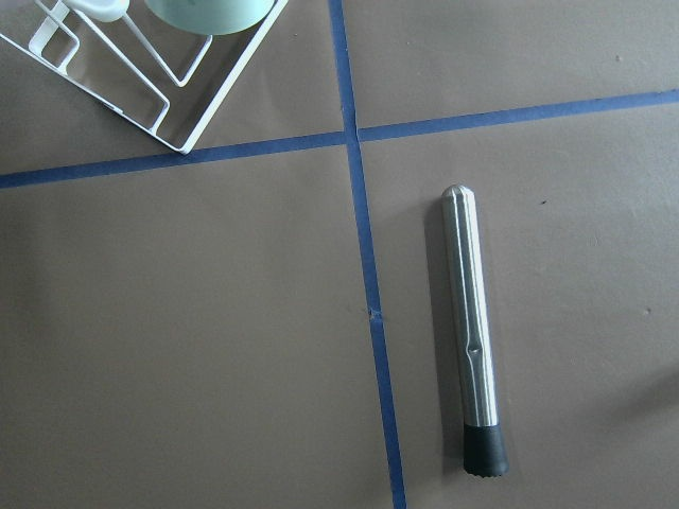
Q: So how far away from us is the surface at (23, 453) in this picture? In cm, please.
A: Looks like 36.1 cm.
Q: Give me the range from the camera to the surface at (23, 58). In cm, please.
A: Depth: 35.6 cm.
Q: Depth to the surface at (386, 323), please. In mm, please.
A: The surface at (386, 323) sits about 368 mm away.
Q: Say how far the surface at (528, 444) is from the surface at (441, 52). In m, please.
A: 0.301 m
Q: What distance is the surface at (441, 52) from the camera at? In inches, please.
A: 14.3 in, roughly.
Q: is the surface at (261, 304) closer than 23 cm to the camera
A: no
